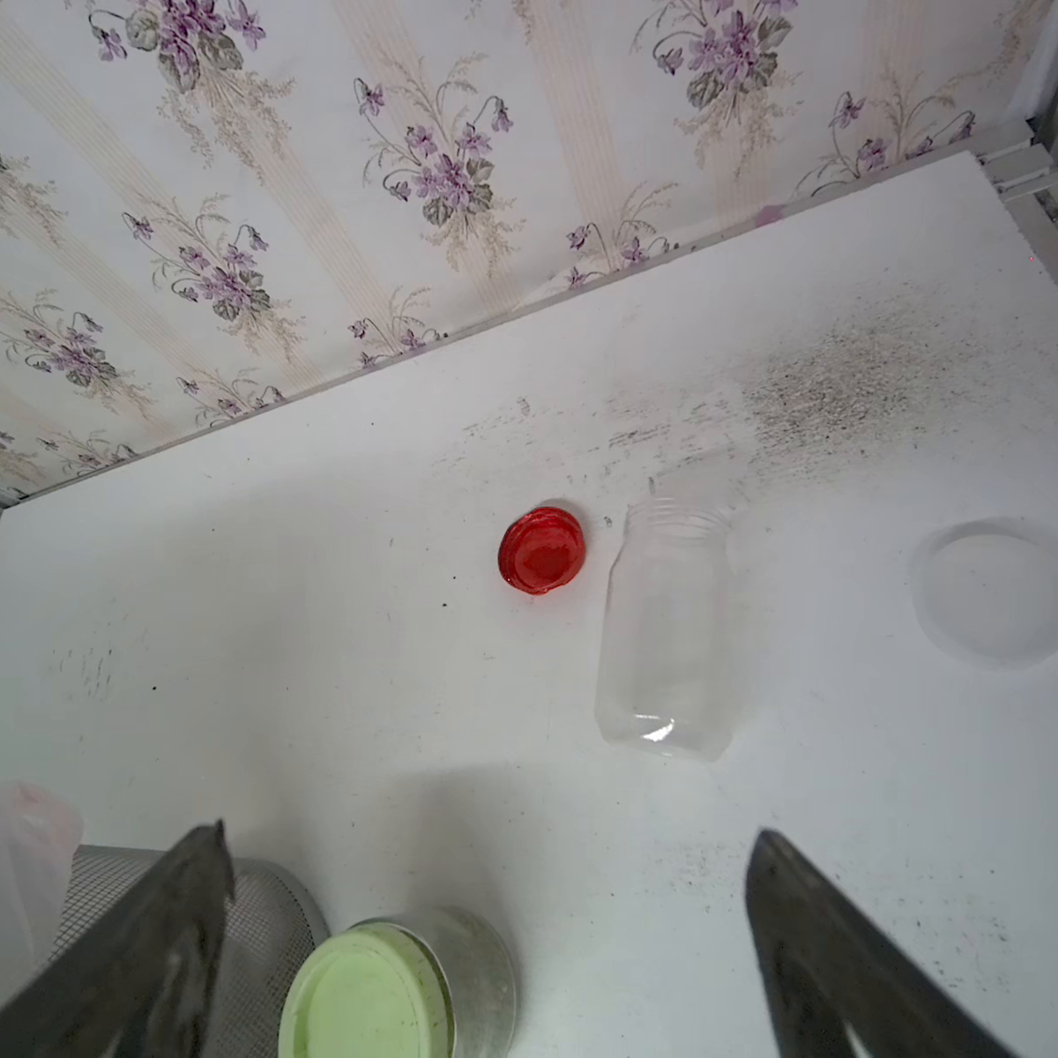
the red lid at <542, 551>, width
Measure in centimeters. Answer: 6.7 centimeters
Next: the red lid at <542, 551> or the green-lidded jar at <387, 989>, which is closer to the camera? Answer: The green-lidded jar
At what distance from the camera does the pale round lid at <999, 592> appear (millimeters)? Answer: 321 millimeters
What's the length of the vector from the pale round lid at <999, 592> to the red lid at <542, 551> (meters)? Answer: 0.265 meters
